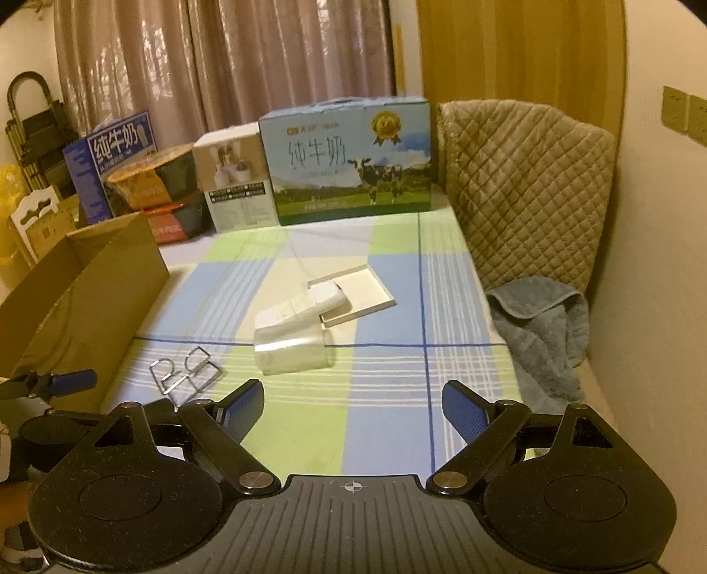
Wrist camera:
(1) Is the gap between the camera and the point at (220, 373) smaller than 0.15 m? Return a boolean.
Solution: false
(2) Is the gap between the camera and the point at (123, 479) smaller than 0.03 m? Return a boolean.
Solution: false
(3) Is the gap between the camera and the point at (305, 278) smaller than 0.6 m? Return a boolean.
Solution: true
